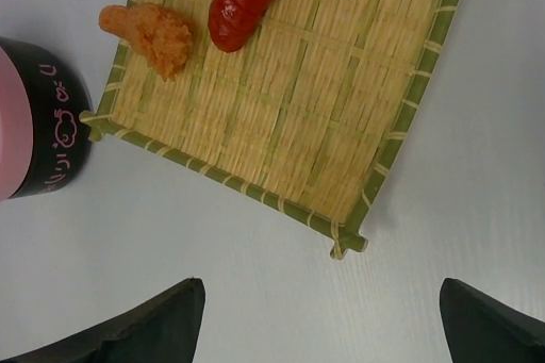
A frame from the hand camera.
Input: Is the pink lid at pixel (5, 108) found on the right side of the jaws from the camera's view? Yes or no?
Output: No.
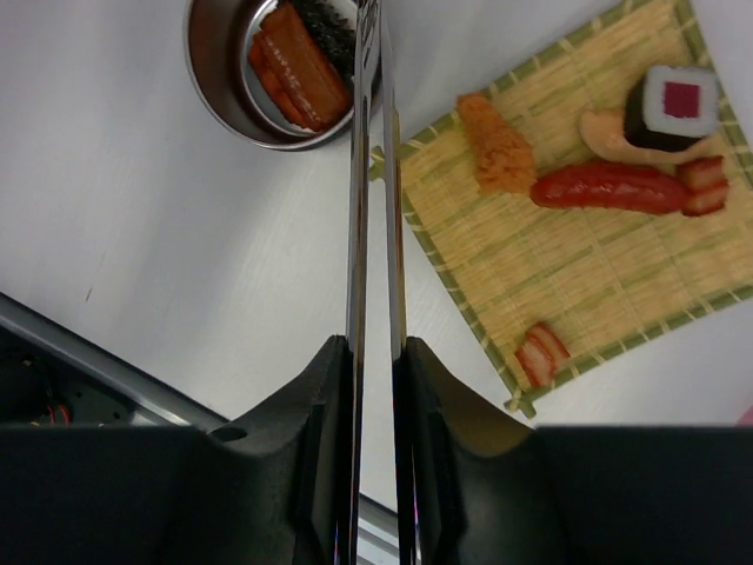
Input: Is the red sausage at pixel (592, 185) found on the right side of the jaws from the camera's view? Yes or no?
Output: Yes.
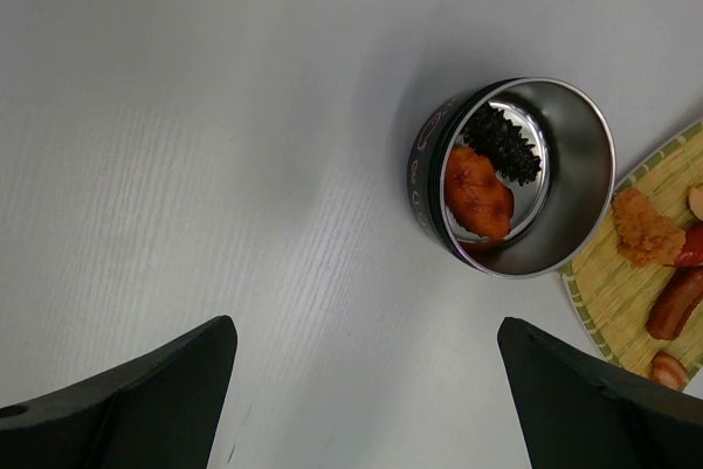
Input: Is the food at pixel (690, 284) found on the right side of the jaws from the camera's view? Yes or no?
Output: Yes.
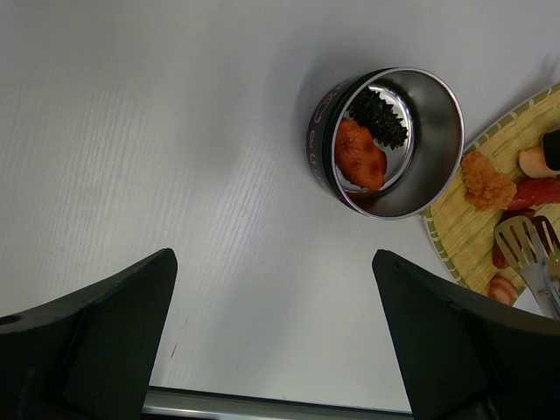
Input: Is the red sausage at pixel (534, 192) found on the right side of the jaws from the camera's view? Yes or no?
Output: Yes.
